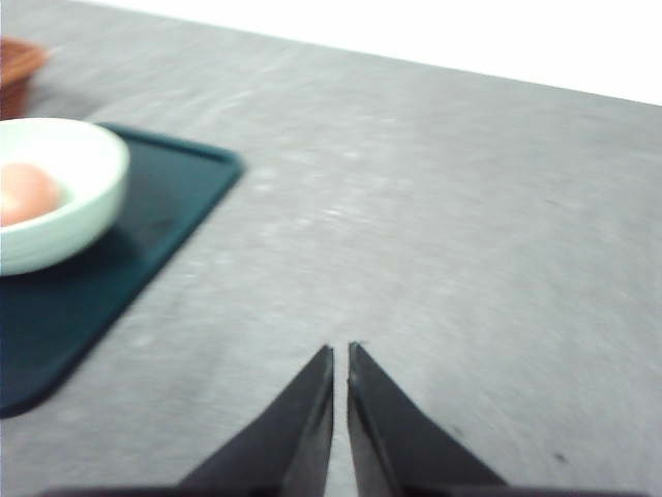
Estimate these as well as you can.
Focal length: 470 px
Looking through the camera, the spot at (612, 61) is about 59.8 cm away.
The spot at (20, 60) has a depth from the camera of 40.3 cm.
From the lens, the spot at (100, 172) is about 33.1 cm away.
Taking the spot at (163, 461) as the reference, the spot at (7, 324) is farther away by 4.6 cm.
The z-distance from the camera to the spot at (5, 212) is 29.8 cm.
